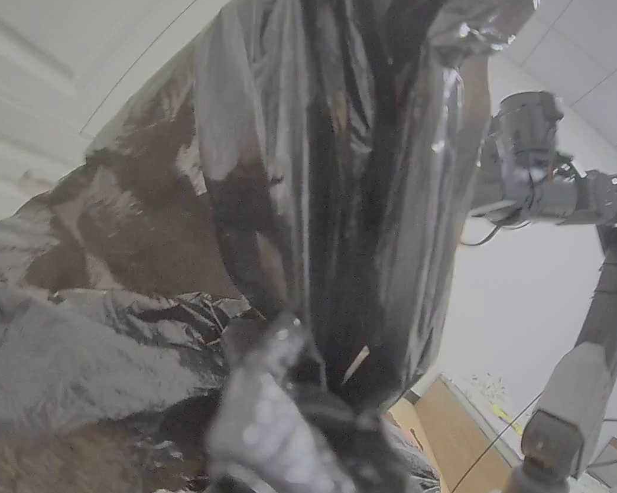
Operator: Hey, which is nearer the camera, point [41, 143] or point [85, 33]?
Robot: Closer: point [85, 33]
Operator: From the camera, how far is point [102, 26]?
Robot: Around 31.0 cm.
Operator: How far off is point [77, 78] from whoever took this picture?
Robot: Estimated at 33.4 cm.
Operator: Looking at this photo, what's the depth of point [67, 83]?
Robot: I'd estimate 32.8 cm.
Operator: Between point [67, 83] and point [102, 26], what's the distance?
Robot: It's about 9.5 cm.
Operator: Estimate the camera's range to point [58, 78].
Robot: I'd estimate 31.0 cm.
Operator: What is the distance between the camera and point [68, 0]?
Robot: 24.4 cm or so.
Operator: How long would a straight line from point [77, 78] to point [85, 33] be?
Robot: Just about 6.7 cm.
